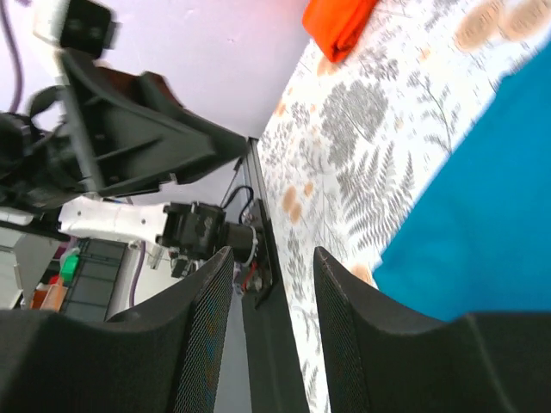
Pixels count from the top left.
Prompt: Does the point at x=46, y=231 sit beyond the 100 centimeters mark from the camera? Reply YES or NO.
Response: NO

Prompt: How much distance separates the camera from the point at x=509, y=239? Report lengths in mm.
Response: 191 millimeters or so.

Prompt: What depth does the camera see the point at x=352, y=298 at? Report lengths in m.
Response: About 0.087 meters from the camera.

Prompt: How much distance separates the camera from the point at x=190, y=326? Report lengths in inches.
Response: 3.0 inches.

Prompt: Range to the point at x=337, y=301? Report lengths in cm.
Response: Somewhere near 9.1 centimeters.

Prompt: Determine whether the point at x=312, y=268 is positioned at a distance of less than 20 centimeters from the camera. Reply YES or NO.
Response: NO

